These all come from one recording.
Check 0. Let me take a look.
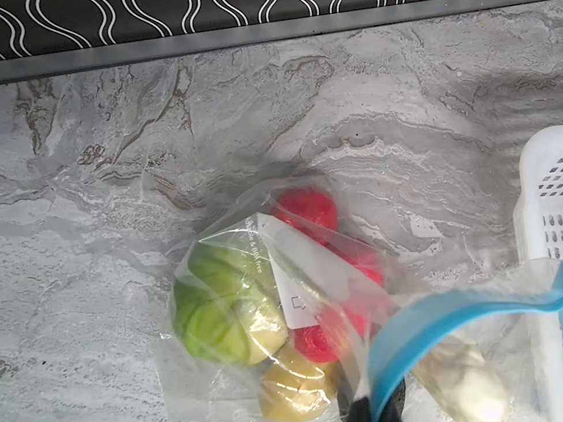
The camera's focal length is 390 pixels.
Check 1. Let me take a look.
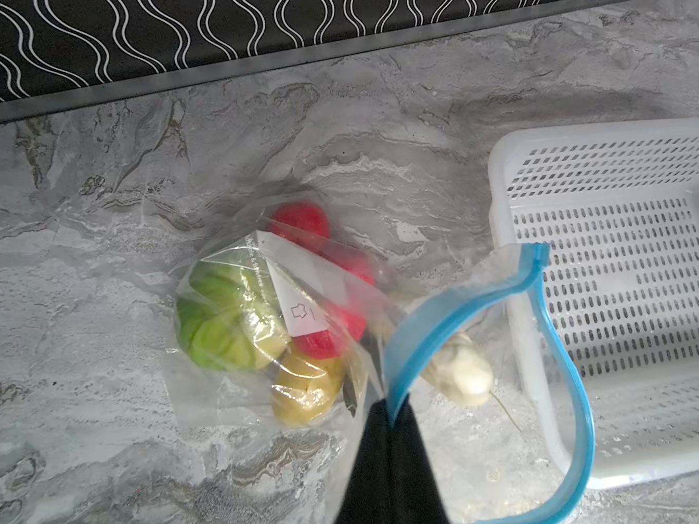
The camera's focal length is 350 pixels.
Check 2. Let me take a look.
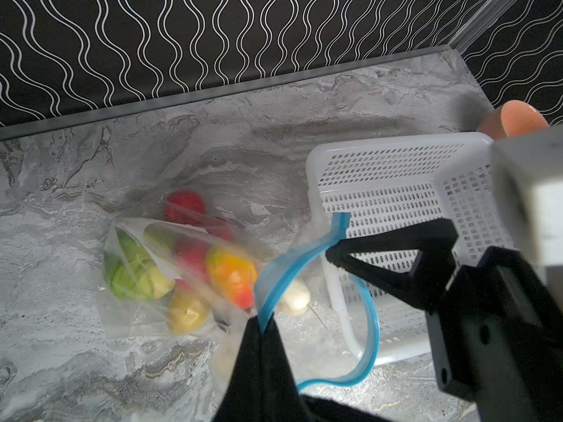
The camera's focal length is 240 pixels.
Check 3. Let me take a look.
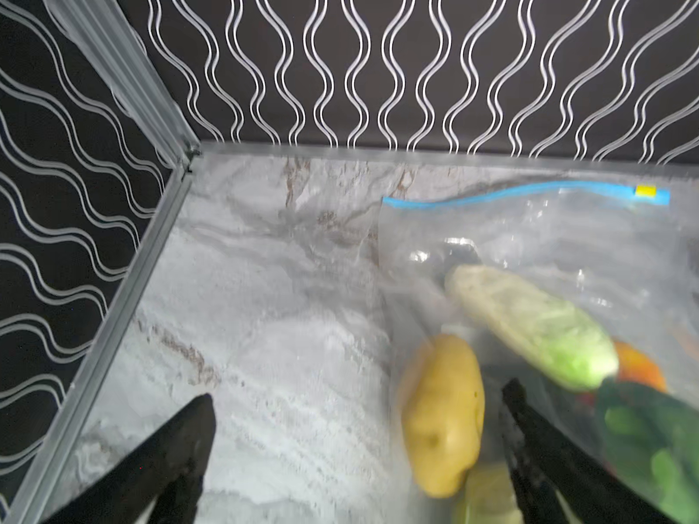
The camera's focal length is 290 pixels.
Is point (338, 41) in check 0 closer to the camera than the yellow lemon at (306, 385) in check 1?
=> no
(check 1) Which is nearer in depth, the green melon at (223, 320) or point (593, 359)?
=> the green melon at (223, 320)
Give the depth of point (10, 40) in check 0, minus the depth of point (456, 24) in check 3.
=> 19.0cm
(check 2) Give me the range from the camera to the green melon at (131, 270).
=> 27.1cm
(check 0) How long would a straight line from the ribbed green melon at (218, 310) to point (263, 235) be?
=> 6.0cm
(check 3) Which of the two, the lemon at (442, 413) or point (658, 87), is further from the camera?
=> point (658, 87)
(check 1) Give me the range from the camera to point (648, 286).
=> 36.1cm
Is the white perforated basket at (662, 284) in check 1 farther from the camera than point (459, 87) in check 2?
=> no
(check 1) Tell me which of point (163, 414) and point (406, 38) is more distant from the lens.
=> point (406, 38)
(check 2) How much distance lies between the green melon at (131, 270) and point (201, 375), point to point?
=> 16.9cm
